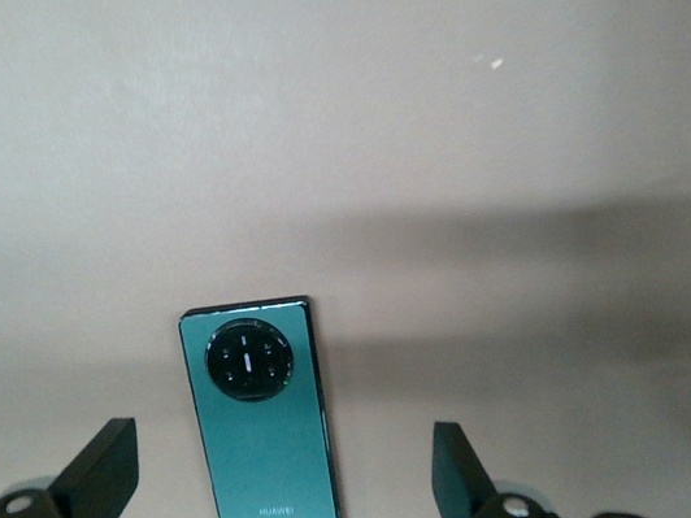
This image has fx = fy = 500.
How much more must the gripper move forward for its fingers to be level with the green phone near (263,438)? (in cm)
About 10.9cm.
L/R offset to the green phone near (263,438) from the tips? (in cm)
It's 2.1cm left.
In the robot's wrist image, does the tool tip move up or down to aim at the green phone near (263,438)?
That's a move down.
